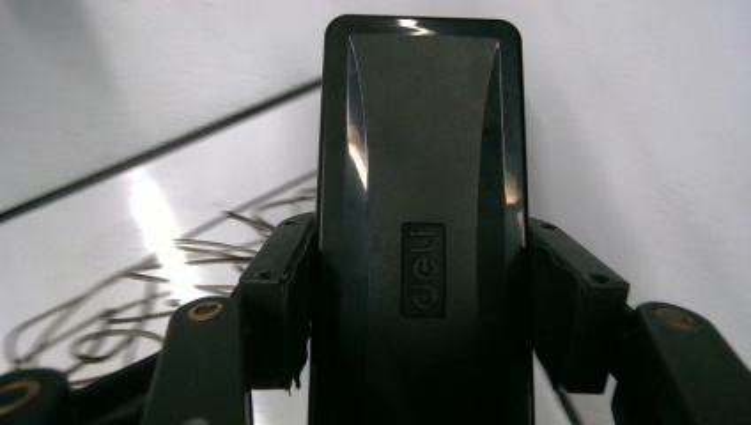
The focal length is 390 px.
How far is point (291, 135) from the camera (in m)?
0.12
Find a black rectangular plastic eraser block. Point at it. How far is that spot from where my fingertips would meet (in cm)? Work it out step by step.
Where the fingertips would meet: at (405, 234), depth ≈ 11.2 cm
Black rectangular plastic eraser block: at (424, 346), depth ≈ 7.4 cm
Ahead = object depth - fingertip depth = 7.4 - 11.2 = -3.8 cm
Right of the fingertips ≈ 0.1 cm
Down from the fingertips ≈ 1.9 cm
Distance = sqrt(ahead^2 + right^2 + down^2) = sqrt((-3.8)^2 + 0.1^2 + 1.9^2) = 4.2 cm
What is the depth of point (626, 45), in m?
0.14
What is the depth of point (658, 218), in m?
0.13
